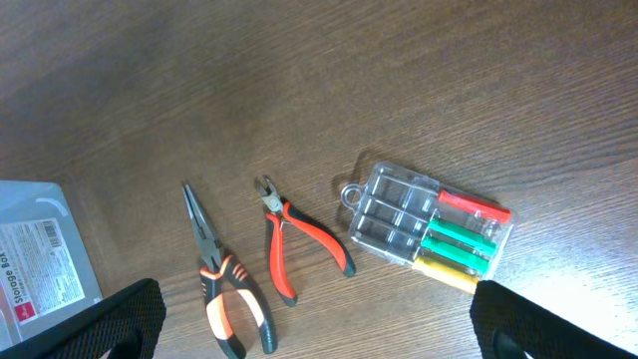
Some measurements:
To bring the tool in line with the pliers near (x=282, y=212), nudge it left.
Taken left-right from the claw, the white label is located twenty-three centimetres left.
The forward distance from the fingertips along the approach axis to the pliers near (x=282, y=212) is seventeen centimetres.
